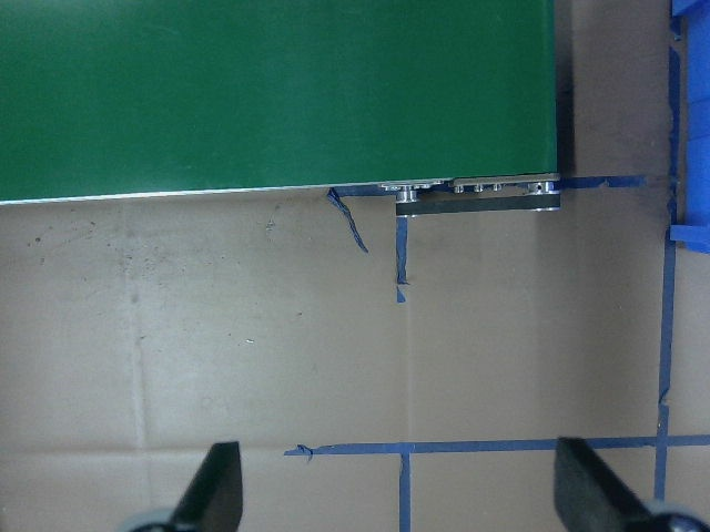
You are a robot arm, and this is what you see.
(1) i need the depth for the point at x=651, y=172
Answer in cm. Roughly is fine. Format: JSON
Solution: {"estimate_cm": 45}
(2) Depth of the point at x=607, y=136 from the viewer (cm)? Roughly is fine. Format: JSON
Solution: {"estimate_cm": 45}
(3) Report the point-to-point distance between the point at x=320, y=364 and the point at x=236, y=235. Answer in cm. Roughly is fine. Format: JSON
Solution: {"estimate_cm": 14}
